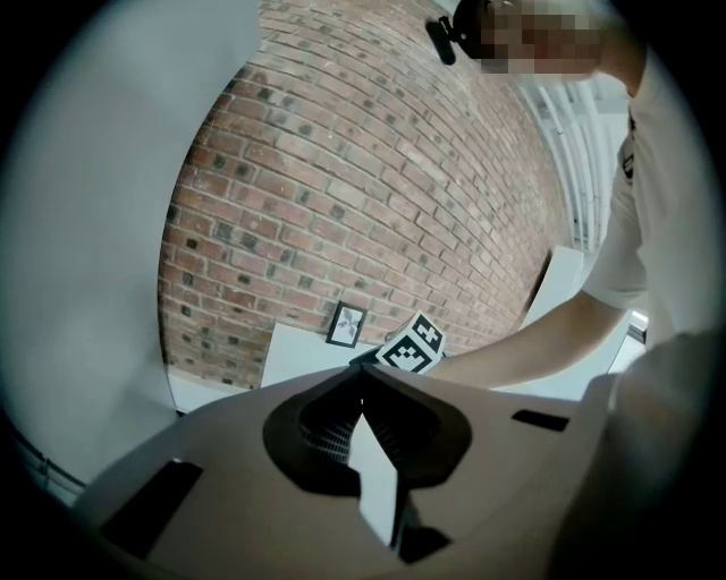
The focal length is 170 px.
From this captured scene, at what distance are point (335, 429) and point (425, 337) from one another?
0.582 feet

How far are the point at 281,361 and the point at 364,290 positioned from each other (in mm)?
344

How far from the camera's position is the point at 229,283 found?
434 mm

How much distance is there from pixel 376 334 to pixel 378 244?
0.364m

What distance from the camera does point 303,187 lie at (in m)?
0.416

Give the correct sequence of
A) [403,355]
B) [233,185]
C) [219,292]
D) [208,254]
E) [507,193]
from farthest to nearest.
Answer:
[507,193] > [219,292] > [208,254] > [233,185] > [403,355]

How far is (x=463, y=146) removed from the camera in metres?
0.506

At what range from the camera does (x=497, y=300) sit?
3.153 ft

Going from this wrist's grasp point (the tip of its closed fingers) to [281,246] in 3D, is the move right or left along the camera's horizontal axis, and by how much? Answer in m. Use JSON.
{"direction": "left", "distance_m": 0.237}

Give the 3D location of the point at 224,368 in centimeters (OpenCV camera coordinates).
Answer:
(-52.5, 30.9, 51.1)

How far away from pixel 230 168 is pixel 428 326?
0.585 m

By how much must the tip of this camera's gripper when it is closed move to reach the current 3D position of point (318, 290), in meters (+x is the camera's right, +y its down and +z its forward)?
(-0.150, -0.044, 0.429)

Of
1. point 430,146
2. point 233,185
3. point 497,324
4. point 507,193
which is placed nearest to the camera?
point 233,185

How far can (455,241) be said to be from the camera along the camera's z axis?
2.145 ft

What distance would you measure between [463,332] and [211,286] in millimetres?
1206

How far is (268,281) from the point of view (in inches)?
18.66

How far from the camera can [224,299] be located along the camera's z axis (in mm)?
442

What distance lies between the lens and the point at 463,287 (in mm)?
774

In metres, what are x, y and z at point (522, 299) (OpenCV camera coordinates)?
(1.360, 0.102, 1.147)

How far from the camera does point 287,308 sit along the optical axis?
1.718 feet

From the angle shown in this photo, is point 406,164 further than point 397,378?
Yes

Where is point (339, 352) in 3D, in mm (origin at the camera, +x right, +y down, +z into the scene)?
(-76, 218, 547)

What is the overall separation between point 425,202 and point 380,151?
230 mm

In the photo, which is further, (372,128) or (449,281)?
(449,281)

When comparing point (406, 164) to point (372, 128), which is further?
point (406, 164)

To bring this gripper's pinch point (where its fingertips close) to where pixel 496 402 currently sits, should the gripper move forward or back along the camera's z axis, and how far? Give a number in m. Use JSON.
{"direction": "back", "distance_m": 0.056}

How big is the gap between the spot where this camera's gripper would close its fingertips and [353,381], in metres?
0.020
